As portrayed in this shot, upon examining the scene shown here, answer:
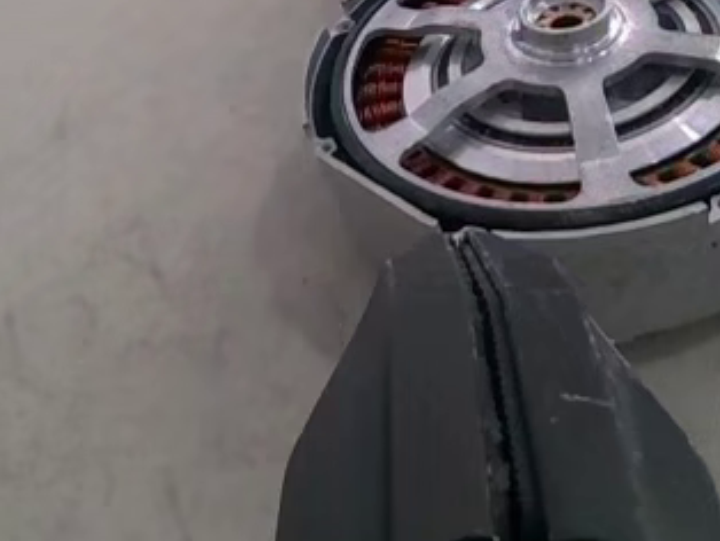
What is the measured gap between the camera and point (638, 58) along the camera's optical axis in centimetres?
13.6

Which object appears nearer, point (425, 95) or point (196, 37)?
point (425, 95)

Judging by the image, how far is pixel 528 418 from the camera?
66 mm

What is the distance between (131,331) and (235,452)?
0.121 feet

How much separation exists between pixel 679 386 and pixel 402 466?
0.243 feet

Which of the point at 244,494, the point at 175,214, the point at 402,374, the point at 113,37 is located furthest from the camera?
the point at 113,37

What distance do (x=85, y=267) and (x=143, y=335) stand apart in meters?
0.026

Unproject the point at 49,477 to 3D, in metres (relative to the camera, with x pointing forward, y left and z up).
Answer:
(0.147, 0.050, -0.033)

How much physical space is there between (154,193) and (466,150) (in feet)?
0.258

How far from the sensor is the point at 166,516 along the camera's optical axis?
136 millimetres

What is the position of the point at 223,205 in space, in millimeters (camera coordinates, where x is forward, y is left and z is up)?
(180, 28, 13)

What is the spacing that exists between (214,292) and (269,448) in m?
0.037

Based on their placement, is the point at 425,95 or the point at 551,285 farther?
the point at 425,95

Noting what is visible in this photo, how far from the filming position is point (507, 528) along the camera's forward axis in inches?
2.38

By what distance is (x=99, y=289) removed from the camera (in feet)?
0.568

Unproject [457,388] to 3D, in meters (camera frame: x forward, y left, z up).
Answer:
(0.069, -0.007, -0.009)

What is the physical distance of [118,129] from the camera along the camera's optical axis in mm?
206

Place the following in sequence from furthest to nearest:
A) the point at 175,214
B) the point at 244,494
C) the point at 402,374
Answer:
the point at 175,214 > the point at 244,494 > the point at 402,374

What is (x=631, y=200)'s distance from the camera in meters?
0.117

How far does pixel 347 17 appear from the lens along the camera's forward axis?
0.163 metres

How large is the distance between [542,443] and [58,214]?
151 mm

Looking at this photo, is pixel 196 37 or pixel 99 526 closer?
pixel 99 526

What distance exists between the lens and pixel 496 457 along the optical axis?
2.52 inches
